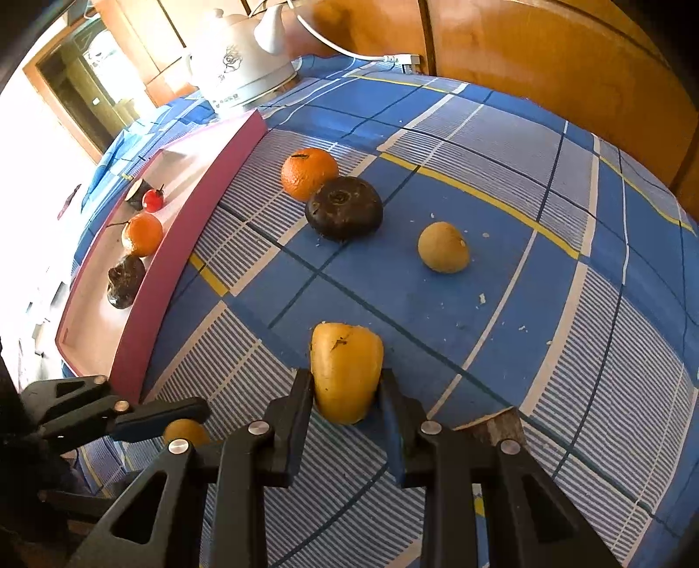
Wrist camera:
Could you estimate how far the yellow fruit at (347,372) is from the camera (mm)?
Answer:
The yellow fruit at (347,372) sits about 103 millimetres away.
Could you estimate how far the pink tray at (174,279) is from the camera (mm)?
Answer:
The pink tray at (174,279) sits about 171 millimetres away.
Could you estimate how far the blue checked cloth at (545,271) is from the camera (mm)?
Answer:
The blue checked cloth at (545,271) sits about 126 millimetres away.
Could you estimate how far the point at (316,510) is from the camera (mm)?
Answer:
The point at (316,510) sits about 102 millimetres away.
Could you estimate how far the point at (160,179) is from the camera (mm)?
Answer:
The point at (160,179) sits about 274 millimetres away.
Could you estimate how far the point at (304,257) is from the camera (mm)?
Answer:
The point at (304,257) sits about 163 millimetres away.
